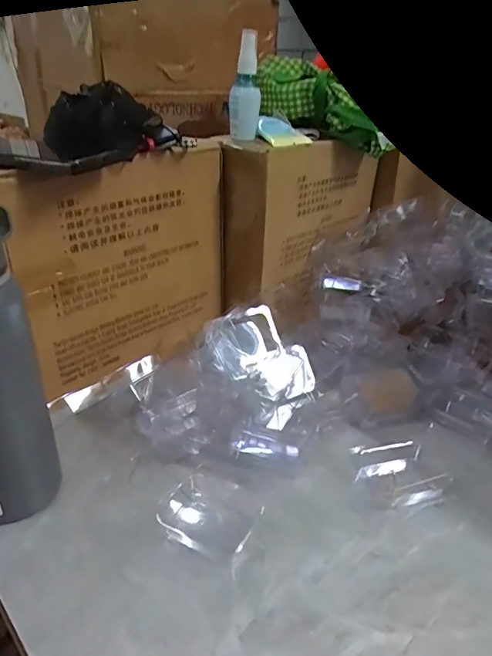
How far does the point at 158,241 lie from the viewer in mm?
556

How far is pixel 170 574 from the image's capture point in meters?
0.374

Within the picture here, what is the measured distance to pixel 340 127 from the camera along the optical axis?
0.619 meters

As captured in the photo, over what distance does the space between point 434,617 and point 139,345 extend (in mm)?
421

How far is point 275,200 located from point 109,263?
222mm

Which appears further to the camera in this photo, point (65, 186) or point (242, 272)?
point (242, 272)

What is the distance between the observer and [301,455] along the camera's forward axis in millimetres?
471

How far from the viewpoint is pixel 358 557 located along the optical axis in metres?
0.391

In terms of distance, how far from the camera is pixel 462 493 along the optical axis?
0.454 metres

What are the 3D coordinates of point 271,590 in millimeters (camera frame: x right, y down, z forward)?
(20, 207, 362)

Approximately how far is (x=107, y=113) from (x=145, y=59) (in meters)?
0.318

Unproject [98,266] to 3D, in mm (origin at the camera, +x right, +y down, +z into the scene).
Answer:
(-164, -68, 510)

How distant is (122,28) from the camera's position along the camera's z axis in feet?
2.069

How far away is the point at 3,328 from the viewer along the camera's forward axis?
13.80 inches

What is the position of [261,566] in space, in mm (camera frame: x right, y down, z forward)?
(12, 198, 380)

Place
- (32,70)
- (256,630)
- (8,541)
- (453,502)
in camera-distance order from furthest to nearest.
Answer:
(32,70)
(453,502)
(8,541)
(256,630)

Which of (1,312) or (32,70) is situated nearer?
(1,312)

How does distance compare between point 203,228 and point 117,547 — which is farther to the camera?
point 203,228

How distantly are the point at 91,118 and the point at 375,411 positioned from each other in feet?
1.470

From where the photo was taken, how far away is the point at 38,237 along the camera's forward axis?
0.446 meters

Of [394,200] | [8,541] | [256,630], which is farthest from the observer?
[394,200]

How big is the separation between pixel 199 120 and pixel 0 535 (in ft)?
2.176

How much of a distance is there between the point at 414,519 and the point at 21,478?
1.191 feet
